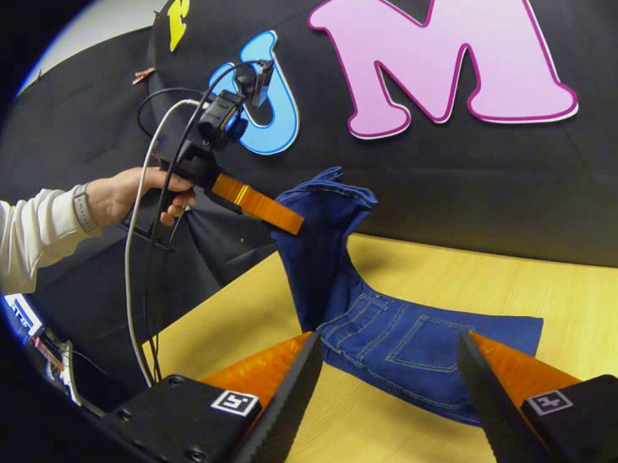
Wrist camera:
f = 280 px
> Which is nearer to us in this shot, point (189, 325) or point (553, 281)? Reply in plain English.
Point (553, 281) is nearer the lens.
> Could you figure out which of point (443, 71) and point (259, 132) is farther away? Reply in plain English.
Point (259, 132), I'd say.
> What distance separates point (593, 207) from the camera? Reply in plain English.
Somewhere near 22.7 cm.
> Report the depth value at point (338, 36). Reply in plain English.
Looks like 34.5 cm.
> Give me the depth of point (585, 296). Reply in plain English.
About 26.0 cm.
